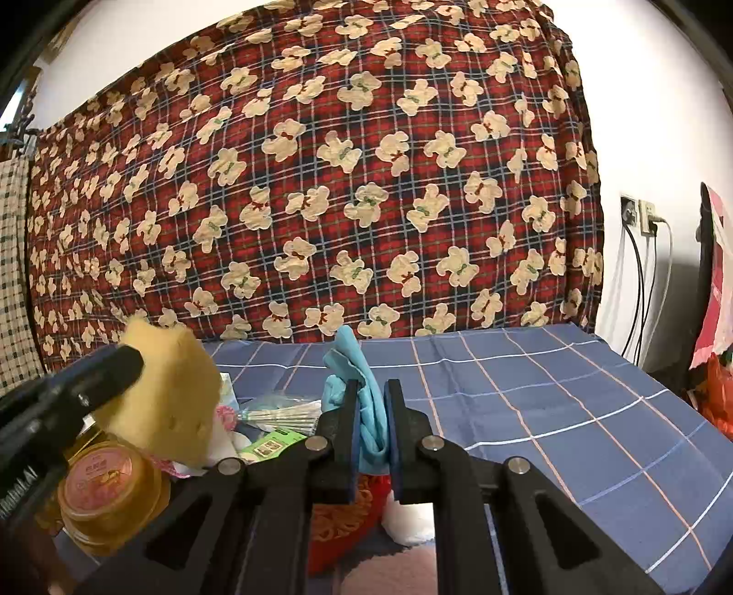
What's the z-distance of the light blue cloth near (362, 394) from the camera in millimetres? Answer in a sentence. Seen from the camera, the light blue cloth near (362, 394) lies at a depth of 106 mm.
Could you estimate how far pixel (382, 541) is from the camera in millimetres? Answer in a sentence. Along the camera's viewing axis, pixel (382, 541) is 140 mm out.
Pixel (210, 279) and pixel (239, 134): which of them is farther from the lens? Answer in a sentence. When pixel (210, 279) and pixel (239, 134) are compared by camera distance, the farther is pixel (210, 279).
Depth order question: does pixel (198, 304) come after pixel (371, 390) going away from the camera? yes
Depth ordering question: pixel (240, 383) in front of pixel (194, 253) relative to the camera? yes
